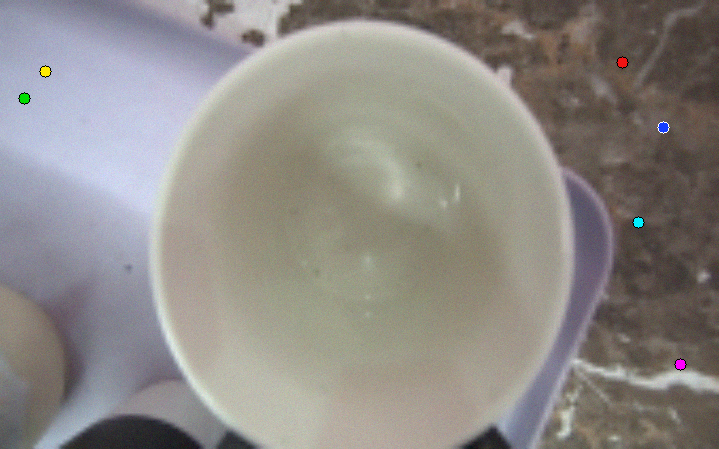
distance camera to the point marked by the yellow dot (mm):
155
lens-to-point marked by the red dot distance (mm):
148
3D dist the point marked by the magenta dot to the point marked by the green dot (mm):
318
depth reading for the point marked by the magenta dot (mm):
164
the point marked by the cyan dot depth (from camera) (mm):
156
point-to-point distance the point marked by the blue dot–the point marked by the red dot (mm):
32
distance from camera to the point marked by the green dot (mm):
157
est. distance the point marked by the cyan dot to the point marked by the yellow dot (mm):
271
